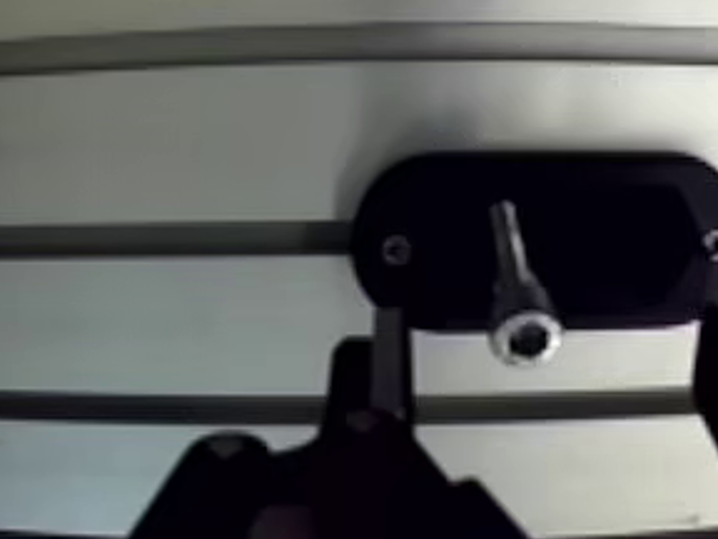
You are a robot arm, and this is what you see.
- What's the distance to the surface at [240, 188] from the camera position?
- Approximately 9.5 in.
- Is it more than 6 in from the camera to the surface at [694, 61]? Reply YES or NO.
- YES.
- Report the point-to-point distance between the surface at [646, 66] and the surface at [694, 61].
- Approximately 0.6 in.
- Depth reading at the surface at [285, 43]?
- Approximately 9.3 in.
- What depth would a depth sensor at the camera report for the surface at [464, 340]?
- Approximately 10.1 in.
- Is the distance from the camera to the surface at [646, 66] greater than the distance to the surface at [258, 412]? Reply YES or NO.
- NO.
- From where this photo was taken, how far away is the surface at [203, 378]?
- Approximately 10.3 in.
